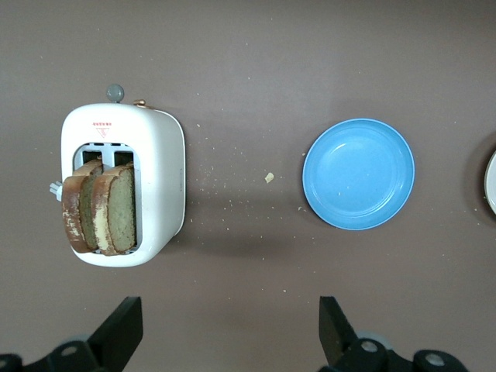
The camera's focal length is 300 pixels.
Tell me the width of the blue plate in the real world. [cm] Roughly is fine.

20 centimeters

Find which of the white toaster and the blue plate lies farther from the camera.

the blue plate

